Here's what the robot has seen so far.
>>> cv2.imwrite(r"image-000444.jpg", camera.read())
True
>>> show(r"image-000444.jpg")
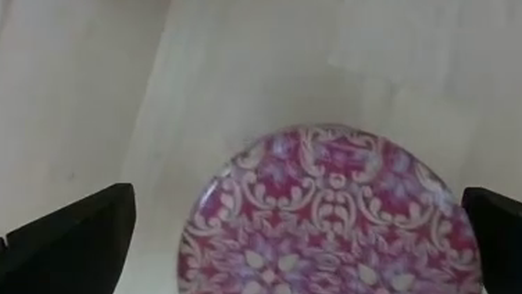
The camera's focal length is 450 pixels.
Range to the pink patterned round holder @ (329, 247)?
It's roughly 9.0cm from the lens.
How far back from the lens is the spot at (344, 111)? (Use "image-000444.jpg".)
Looks like 12.8cm.
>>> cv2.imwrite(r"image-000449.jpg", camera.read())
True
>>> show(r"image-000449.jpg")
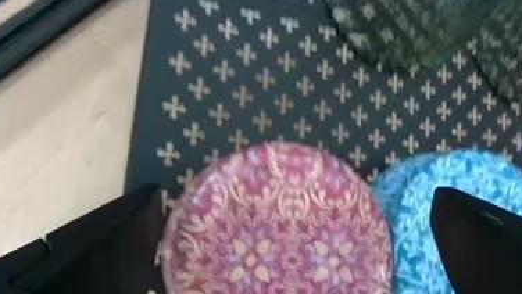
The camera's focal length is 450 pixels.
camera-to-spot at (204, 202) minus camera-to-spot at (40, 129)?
About -14.9cm.
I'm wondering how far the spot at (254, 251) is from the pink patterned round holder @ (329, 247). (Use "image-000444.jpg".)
1.5cm
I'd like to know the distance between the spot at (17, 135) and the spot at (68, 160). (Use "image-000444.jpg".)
Approximately 1.7cm.
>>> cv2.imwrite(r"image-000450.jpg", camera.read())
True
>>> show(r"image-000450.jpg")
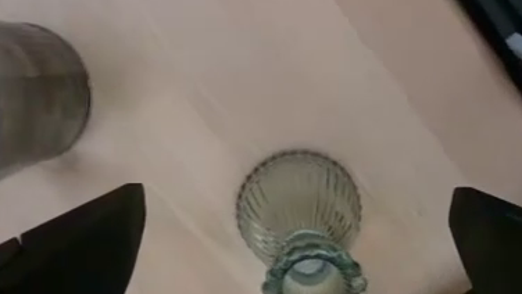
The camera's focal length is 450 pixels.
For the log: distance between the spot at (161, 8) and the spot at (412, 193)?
About 17.0cm, straight-line.
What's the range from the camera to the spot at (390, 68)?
The spot at (390, 68) sits about 23.8cm away.
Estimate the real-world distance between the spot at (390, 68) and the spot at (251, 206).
About 10.4cm.
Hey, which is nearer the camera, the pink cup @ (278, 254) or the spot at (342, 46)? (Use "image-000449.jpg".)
That would be the pink cup @ (278, 254).
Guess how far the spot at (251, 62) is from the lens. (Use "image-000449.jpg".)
Somewhere near 16.4cm.
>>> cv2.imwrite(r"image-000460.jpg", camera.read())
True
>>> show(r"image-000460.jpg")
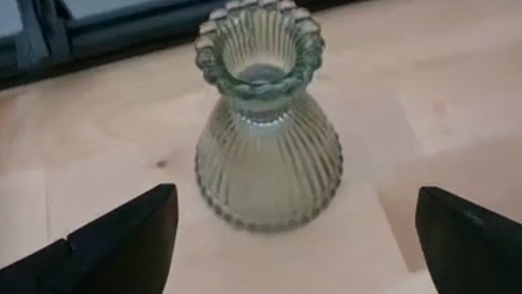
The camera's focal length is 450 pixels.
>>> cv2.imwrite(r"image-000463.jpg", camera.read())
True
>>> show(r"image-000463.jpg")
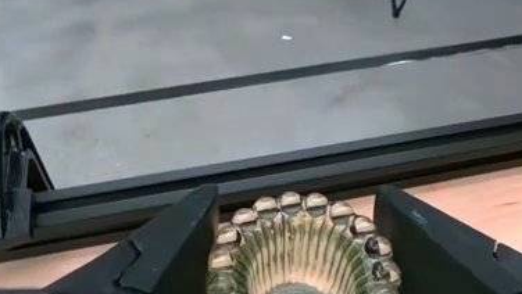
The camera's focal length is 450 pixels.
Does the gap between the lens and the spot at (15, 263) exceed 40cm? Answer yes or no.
no
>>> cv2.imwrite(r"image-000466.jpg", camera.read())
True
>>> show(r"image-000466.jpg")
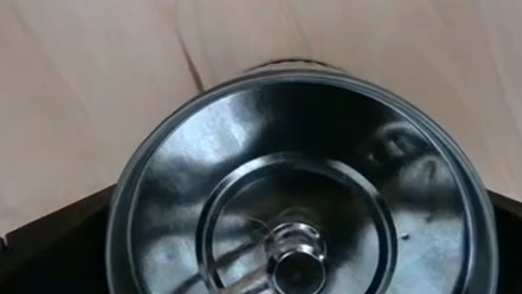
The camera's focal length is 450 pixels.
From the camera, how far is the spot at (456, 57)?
16.1cm or so.
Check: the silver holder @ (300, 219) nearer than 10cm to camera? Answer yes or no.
yes
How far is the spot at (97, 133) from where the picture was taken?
Depth: 17.8cm.
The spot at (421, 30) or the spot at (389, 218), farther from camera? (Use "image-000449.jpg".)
The spot at (421, 30), by depth.
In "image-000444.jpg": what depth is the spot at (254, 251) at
Maybe 9.1cm.
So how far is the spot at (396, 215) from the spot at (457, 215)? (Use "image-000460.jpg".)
I'd say 11.4cm.
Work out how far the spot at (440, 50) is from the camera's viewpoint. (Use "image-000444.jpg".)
I'd estimate 12.5cm.
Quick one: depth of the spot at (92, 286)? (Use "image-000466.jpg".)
Its depth is about 8.7cm.
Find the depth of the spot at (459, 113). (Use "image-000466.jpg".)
Roughly 16.5cm from the viewpoint.
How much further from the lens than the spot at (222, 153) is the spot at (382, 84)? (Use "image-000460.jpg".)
Around 5.1cm deeper.
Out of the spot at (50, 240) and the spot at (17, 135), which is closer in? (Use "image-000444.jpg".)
The spot at (50, 240), by the look of it.
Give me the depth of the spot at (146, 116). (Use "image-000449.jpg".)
15.0cm, roughly.
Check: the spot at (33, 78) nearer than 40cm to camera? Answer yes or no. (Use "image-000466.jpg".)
yes
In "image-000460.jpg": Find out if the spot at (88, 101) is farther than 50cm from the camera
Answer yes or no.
no
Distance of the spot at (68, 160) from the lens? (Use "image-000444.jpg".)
The camera is 13.3cm from the spot at (68, 160).
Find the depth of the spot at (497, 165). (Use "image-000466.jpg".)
I'd say 16.8cm.
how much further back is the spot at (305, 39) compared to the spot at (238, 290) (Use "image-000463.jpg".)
Roughly 182.5cm.
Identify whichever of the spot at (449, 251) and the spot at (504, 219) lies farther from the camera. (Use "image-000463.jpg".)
The spot at (504, 219) sits farther back.
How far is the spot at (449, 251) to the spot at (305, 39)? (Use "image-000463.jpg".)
About 190.8cm.
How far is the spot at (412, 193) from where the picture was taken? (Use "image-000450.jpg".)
Roughly 25.2cm from the viewpoint.
